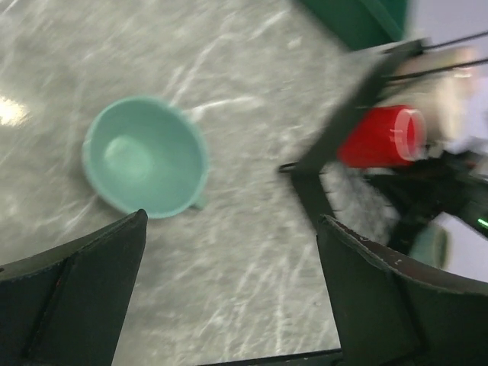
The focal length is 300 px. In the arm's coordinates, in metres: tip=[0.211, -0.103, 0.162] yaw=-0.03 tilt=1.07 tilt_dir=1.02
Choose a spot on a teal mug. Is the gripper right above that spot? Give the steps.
Teal mug: at (146, 155)
Going straight down, the gripper lands at: (133, 204)
Offset right in the image ≈ 0.023 m
Offset up in the image ≈ 0.043 m
Image right, in the arm's axes = (cos(yaw), sin(yaw)) = (cos(-0.03), sin(-0.03)) = (1.000, -0.030)
Image up, in the arm's axes = (-sin(yaw), cos(yaw)) = (0.030, 1.000)
Move = offset right * image right + offset up * image up = 0.023 * (1.000, -0.030) + 0.043 * (0.030, 1.000) = (0.024, 0.042) m
Goal = tip + move = (0.211, -0.103) + (0.024, 0.042) = (0.235, -0.061) m
Length of the move = sqrt(0.024^2 + 0.042^2) = 0.048 m
Lined up (within 0.02 m)? 0.048 >= 0.02, so no
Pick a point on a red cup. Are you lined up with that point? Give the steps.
Red cup: at (389, 137)
Going straight down, the gripper lands at: (133, 204)
Offset right in the image ≈ 0.296 m
Offset up in the image ≈ 0.076 m
Image right, in the arm's axes = (cos(yaw), sin(yaw)) = (cos(-0.03), sin(-0.03)) = (1.000, -0.030)
Image up, in the arm's axes = (-sin(yaw), cos(yaw)) = (0.030, 1.000)
Move = offset right * image right + offset up * image up = 0.296 * (1.000, -0.030) + 0.076 * (0.030, 1.000) = (0.298, 0.067) m
Goal = tip + move = (0.211, -0.103) + (0.298, 0.067) = (0.509, -0.036) m
Length of the move = sqrt(0.298^2 + 0.067^2) = 0.305 m
Lined up (within 0.02 m)? 0.305 >= 0.02, so no
